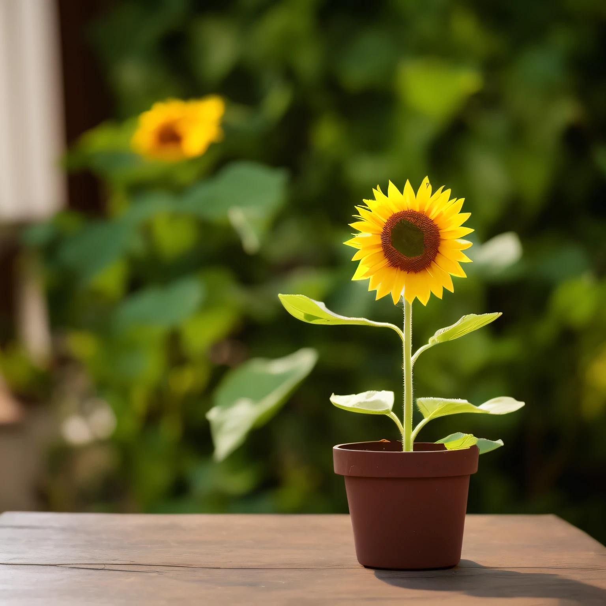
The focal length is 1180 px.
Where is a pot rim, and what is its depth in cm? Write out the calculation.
Position in the image: (403, 461)
Opposite edges: (333, 458), (477, 462)
Size in the image = sqrt((477 - 333)^2 + (462 - 458)^2) = 144 px
Actual size: about 12.7 cm
Depth = focal length * actual size / size in the image = 1180 * 12.7 / 144 = 104.1 cm
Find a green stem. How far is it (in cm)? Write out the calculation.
Position in the image: (408, 377)
Opposite edges: (406, 300), (408, 451)
Size in the image = sqrt((408 - 406)^2 + (451 - 300)^2) = 151 px
Actual size: about 13.7 cm
Depth = focal length * actual size / size in the image = 1180 * 13.7 / 151 = 107.1 cm
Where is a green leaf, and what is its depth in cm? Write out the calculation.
Position in the image: (322, 313)
Opposite edges: (280, 300), (402, 334)
Size in the image = sqrt((402 - 280)^2 + (334 - 300)^2) = 127 px
Actual size: about 11.3 cm
Depth = focal length * actual size / size in the image = 1180 * 11.3 / 127 = 105.0 cm
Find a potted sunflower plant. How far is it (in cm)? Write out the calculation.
Position in the image: (410, 468)
Opposite edges: (406, 184), (410, 568)
Size in the image = sqrt((410 - 406)^2 + (568 - 184)^2) = 384 px
Actual size: about 34.0 cm
Depth = focal length * actual size / size in the image = 1180 * 34.0 / 384 = 104.5 cm
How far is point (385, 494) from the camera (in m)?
1.040
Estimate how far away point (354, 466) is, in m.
1.049
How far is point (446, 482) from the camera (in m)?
1.040
